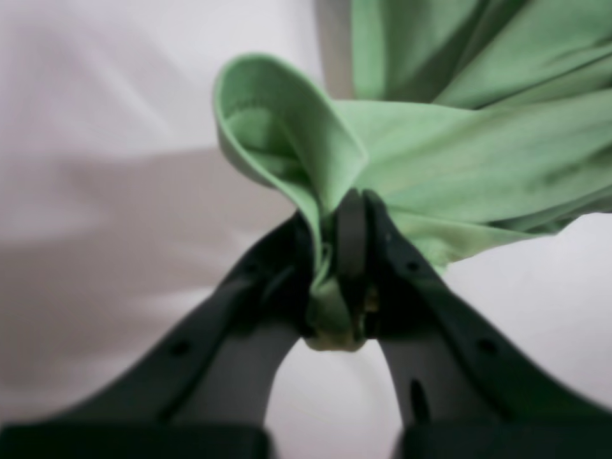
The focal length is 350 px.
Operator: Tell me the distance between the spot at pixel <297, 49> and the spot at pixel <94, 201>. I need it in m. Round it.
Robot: 0.16
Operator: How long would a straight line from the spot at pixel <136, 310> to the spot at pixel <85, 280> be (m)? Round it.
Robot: 0.04
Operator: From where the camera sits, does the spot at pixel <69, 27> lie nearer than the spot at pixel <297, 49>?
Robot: No.
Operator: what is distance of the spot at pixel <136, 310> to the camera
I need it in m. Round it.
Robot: 0.23
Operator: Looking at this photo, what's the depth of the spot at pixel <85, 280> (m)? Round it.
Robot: 0.24
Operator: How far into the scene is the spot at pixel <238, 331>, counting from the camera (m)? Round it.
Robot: 0.07
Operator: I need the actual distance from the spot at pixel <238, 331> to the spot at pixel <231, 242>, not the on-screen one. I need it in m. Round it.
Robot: 0.15
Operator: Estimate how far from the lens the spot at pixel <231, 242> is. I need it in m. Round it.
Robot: 0.21
